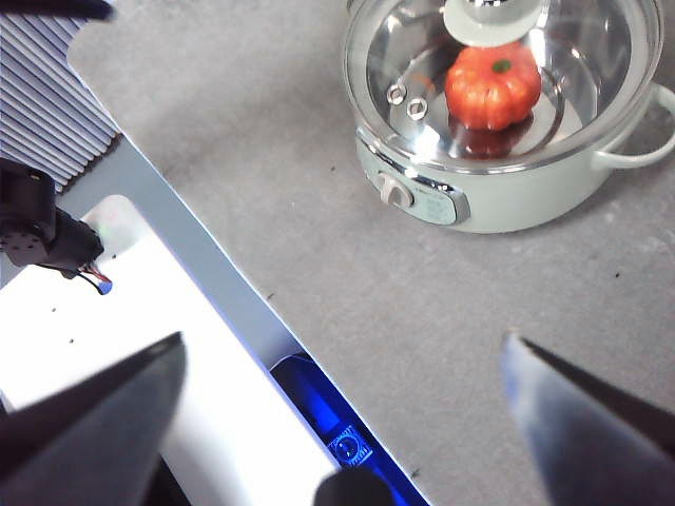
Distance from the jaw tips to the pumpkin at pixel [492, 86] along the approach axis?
Approx. 0.305 m.
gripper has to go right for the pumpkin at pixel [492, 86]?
yep
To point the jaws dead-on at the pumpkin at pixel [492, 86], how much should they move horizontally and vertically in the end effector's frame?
0.123 m right / 0.056 m up.
